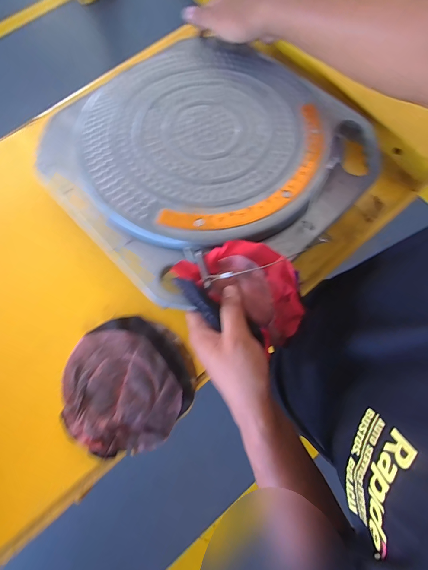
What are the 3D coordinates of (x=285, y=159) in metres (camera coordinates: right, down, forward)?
(0.090, -0.159, 0.373)

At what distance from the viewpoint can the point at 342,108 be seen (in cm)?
42.8

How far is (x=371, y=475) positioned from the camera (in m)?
0.226

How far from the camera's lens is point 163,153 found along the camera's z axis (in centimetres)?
38.0

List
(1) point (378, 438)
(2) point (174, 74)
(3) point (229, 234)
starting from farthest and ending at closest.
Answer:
(2) point (174, 74) > (3) point (229, 234) > (1) point (378, 438)

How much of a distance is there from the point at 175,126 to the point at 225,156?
0.084 meters

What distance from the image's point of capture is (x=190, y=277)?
0.318 metres

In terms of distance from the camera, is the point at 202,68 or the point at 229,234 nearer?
the point at 229,234

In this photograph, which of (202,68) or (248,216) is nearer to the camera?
(248,216)

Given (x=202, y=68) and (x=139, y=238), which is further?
(x=202, y=68)

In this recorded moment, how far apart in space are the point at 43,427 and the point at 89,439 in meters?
0.295

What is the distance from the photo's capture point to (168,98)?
413mm

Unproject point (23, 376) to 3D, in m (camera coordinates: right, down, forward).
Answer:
(-0.378, 0.183, 0.586)

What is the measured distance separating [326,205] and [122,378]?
338 millimetres

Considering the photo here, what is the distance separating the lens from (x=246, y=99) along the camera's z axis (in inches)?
16.20

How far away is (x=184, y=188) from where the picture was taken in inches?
14.12

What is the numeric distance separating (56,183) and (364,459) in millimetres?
456

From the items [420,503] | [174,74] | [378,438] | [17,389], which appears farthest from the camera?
[17,389]

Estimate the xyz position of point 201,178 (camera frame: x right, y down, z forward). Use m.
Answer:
(-0.016, -0.132, 0.364)

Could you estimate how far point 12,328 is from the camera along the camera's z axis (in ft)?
1.965

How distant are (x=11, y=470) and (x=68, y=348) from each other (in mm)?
241

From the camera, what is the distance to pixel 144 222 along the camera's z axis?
34.3 centimetres

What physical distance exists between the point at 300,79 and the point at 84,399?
531mm
